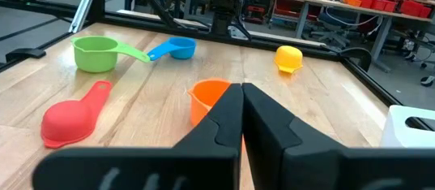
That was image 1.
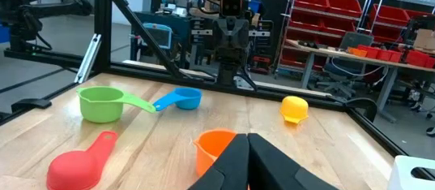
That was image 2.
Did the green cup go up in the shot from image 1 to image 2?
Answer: no
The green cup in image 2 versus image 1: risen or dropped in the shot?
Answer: dropped
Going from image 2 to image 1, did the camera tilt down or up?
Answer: down
